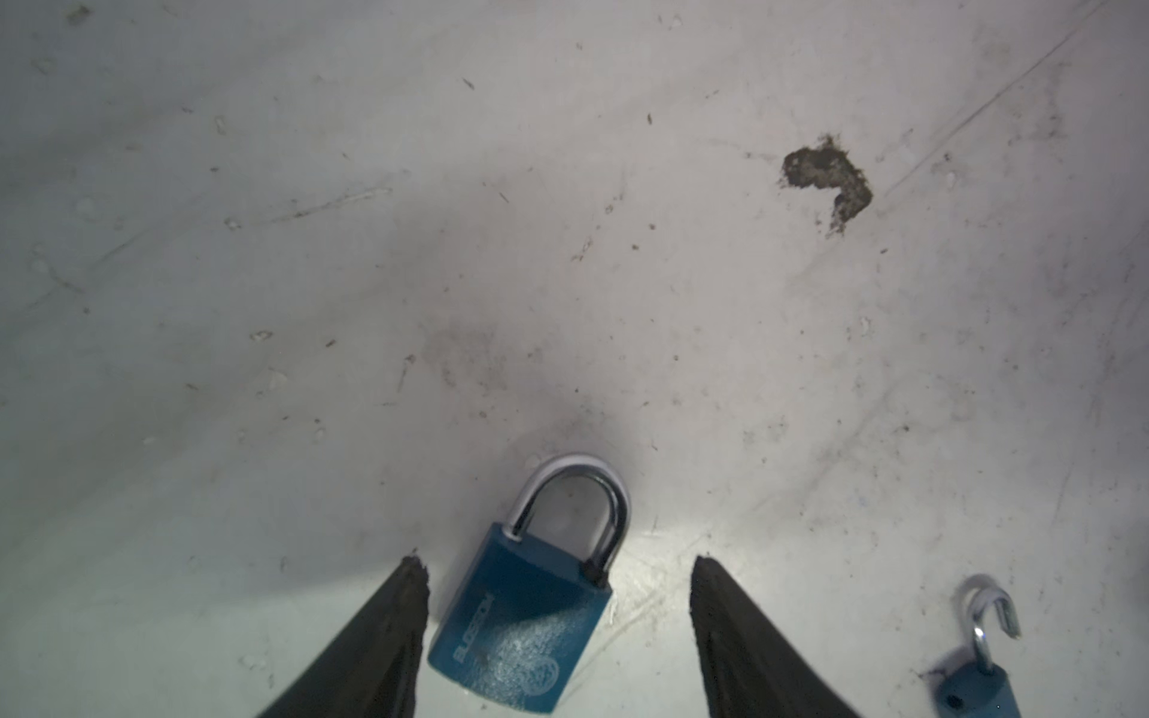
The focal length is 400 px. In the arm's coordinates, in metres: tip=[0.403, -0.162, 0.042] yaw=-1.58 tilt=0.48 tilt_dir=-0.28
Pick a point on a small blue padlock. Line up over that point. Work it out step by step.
Small blue padlock: pixel (532, 596)
Where the gripper would land: (555, 562)
Gap right in the image: about -0.006 m
Gap up in the image: about -0.007 m
Image right, in the arm's axes = (cos(yaw), sin(yaw)) = (cos(-1.58), sin(-1.58)) = (-0.009, -1.000)
Image up, in the arm's axes = (-sin(yaw), cos(yaw)) = (1.000, -0.009)
Move = gap right * image right + gap up * image up = -0.006 * (-0.009, -1.000) + (-0.007) * (1.000, -0.009) = (-0.007, 0.006) m
Goal = tip + move = (0.403, -0.162) + (-0.007, 0.006) = (0.396, -0.156) m
Distance to move = sqrt((-0.007)^2 + 0.006^2) = 0.009 m
Lined up before the move (within 0.02 m)? 0.009 < 0.02, so yes
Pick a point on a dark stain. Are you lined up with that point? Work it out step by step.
Dark stain: pixel (820, 168)
Where the gripper would land: (555, 562)
Gap right in the image: about 0.083 m
Gap up in the image: about 0.105 m
Image right, in the arm's axes = (cos(yaw), sin(yaw)) = (cos(-1.58), sin(-1.58)) = (-0.009, -1.000)
Image up, in the arm's axes = (-sin(yaw), cos(yaw)) = (1.000, -0.009)
Move = gap right * image right + gap up * image up = 0.083 * (-0.009, -1.000) + 0.105 * (1.000, -0.009) = (0.104, -0.084) m
Goal = tip + move = (0.403, -0.162) + (0.104, -0.084) = (0.507, -0.246) m
Distance to move = sqrt(0.104^2 + (-0.084)^2) = 0.134 m
Lined up (within 0.02 m)? 0.134 >= 0.02, so no
